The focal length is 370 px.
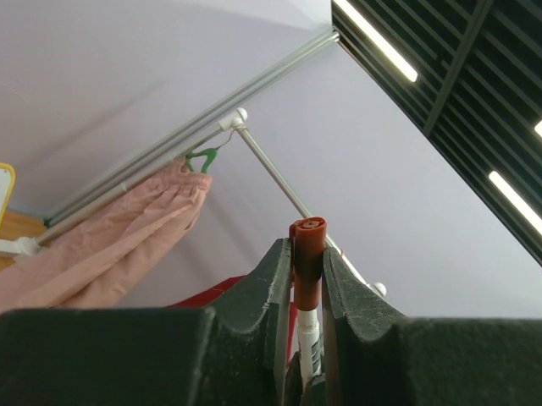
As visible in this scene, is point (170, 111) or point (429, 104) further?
point (429, 104)

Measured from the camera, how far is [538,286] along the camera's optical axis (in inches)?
29.94

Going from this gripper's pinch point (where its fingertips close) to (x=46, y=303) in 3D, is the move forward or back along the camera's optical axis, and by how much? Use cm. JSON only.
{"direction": "forward", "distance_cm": 40.4}

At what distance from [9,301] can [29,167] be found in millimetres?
403

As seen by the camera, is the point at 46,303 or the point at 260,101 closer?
the point at 46,303

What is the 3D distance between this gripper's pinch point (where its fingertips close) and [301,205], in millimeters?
589

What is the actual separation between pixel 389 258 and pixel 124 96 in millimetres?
707

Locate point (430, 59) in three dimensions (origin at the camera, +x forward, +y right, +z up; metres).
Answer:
(2.395, 1.091, 0.981)

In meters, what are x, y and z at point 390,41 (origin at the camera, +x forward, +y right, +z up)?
(2.697, 0.912, 1.226)

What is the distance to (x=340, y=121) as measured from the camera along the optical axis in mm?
974

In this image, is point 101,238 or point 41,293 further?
point 101,238

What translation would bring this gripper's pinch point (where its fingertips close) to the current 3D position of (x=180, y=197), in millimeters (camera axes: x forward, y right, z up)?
(497, -167, 29)

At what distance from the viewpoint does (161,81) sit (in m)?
0.86

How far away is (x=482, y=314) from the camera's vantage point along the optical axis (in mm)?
772

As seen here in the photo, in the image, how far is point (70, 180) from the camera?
963 mm

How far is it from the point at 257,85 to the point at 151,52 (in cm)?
32.6

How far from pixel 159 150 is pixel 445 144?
257.5 centimetres

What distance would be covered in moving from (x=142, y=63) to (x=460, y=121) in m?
2.40

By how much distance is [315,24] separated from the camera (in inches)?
39.00

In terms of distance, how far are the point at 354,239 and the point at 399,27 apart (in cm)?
221.8

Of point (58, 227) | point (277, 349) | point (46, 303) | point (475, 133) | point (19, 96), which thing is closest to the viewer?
point (277, 349)

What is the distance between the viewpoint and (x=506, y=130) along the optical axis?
2145mm

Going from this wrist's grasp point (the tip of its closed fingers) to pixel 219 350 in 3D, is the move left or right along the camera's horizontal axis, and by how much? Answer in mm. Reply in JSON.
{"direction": "left", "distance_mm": 20}

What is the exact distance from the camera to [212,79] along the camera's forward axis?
0.95 m

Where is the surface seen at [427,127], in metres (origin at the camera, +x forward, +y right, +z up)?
(2.941, 1.309, 0.635)

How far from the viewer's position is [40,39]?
0.65 m

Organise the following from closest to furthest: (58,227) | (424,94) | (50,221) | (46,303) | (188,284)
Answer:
(46,303) < (58,227) < (188,284) < (50,221) < (424,94)
